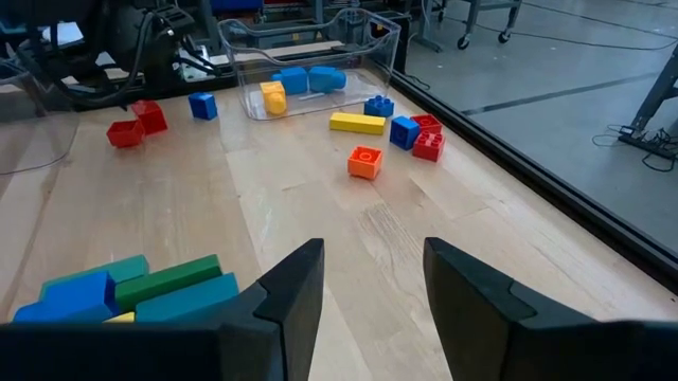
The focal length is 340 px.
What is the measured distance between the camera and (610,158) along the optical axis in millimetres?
1963

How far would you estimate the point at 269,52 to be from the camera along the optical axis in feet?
2.487

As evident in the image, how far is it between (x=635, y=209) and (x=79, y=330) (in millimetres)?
2139

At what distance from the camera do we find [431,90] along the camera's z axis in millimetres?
2730

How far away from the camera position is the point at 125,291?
251 mm

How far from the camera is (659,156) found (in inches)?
77.86

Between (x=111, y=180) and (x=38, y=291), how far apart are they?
15.0 cm

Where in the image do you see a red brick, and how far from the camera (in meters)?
[427,138], 0.423 meters

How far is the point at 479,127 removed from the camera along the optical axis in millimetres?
448

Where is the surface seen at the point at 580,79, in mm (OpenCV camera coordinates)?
(2025, -960, 2884)

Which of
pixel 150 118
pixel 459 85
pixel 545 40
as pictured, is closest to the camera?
pixel 150 118

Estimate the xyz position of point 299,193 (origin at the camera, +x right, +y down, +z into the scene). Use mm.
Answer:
(-46, 0, 373)

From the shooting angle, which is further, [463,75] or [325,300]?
[463,75]

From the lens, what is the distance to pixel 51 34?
335mm

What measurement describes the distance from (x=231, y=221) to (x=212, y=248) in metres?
0.036

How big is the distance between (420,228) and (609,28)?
208.44 inches

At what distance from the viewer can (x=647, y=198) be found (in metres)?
1.686

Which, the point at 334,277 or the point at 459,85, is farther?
the point at 459,85
